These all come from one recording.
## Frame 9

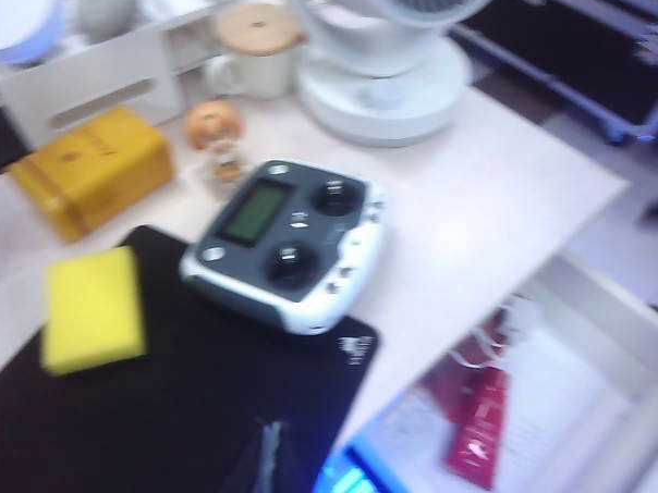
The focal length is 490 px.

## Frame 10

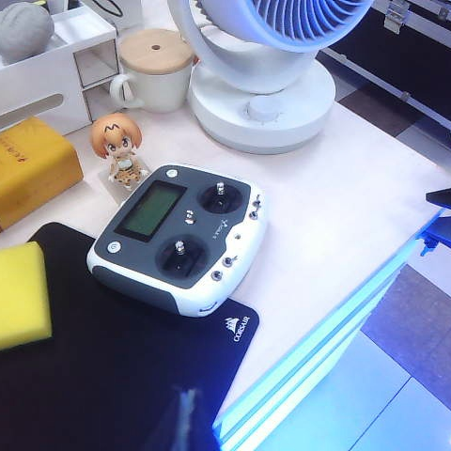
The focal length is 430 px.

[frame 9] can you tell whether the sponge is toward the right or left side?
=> left
